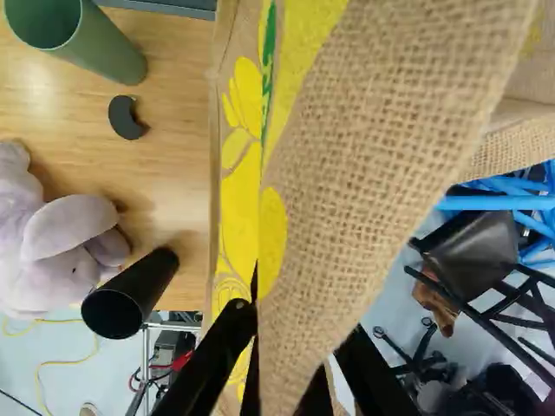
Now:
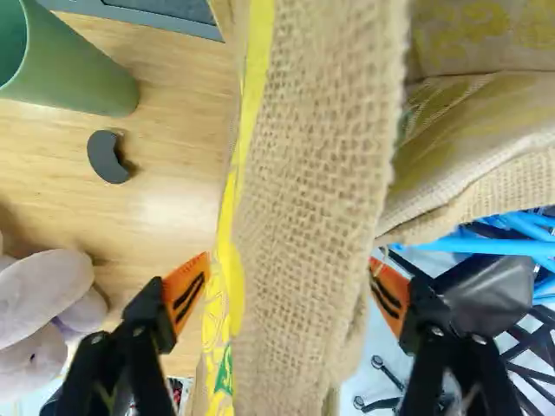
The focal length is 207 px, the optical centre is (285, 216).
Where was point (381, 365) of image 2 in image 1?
[382, 334]
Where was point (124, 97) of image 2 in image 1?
[137, 68]
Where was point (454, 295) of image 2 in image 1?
[440, 252]
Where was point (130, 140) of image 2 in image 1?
[142, 104]
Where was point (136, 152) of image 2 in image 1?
[147, 114]
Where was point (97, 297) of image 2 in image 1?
[121, 238]
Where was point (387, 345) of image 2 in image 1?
[387, 316]
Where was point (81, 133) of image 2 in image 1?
[102, 101]
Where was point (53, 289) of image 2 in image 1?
[88, 218]
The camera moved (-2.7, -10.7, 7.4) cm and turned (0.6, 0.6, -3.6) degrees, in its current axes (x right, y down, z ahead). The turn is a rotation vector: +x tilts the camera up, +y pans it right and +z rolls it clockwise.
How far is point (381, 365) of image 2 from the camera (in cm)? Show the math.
Same point in image 1: (382, 334)
Lens distortion: small
Without the rotation = (382, 334) rotated by (-0.6, -0.6, 3.6) degrees = (372, 342)
Parallax in y = 342 - 365 = -23 px
Pixels from centre = 342 - 216 = 126 px
Depth = (focal length × move down - pixels from centre × move ahead) / parallax = (207 × (-10.7) - 126 × 7.4) / (-23) = (-2214.9 - 932.4) / (-23) = -3147.3 / (-23) = 136.8 cm
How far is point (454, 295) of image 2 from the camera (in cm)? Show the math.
Same point in image 1: (440, 252)
Lens distortion: small
Without the rotation = (440, 252) rotated by (-0.6, -0.6, 3.6) degrees = (434, 263)
Parallax in y = 263 - 295 = -32 px
Pixels from centre = 263 - 216 = 47 px
Depth = (focal length × move down - pixels from centre × move ahead) / parallax = (207 × (-10.7) - 47 × 7.4) / (-32) = (-2214.9 - 347.8) / (-32) = -2562.7 / (-32) = 80.1 cm
